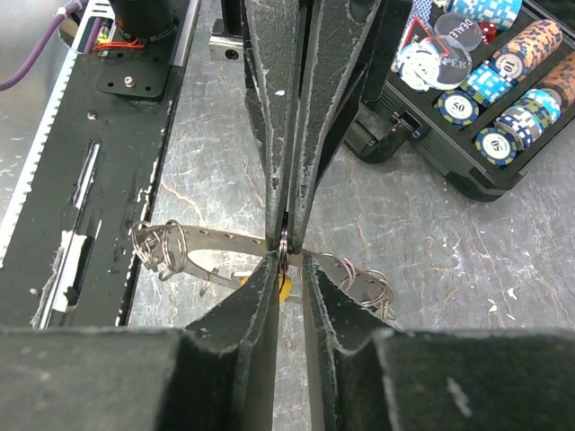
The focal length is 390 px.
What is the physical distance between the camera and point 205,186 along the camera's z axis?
0.388 metres

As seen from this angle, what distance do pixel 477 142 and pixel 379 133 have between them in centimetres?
9.9

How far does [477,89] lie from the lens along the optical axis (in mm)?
372

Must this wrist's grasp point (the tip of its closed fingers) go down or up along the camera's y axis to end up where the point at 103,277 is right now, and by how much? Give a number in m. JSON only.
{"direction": "down", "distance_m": 0.039}

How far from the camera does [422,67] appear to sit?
378mm

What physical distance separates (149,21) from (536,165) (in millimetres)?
444

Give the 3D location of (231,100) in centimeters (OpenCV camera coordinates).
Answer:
(-6.1, -12.6, 42.6)

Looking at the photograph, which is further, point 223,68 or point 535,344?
point 223,68

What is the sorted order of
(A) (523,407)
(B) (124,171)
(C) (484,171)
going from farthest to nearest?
(B) (124,171) > (C) (484,171) > (A) (523,407)

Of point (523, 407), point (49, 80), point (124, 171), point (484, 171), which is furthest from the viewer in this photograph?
point (49, 80)

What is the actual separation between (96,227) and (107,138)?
0.095m

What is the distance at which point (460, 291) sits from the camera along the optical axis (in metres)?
0.361

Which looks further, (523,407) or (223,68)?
(223,68)

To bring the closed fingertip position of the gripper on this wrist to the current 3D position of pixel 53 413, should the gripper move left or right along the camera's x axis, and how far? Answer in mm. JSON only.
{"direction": "left", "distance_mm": 19}

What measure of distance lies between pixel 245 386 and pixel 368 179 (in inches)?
14.20

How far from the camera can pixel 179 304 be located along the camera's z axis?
1.137ft

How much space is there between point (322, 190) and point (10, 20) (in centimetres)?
41.1

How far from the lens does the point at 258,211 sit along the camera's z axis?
0.381 metres

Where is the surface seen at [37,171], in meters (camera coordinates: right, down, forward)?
(-0.244, -0.043, 0.382)

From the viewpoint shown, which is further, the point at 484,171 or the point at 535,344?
the point at 484,171

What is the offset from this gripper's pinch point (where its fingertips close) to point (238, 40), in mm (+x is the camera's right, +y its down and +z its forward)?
(-22, -92, 17)

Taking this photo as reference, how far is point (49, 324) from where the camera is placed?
334mm

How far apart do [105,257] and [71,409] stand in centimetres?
36.1

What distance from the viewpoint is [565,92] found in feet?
1.196

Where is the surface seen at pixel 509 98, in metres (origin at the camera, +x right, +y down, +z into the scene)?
(0.218, -0.115, 0.374)

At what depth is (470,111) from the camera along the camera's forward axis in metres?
0.366

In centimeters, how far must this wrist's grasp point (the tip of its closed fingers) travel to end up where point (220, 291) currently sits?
21.9
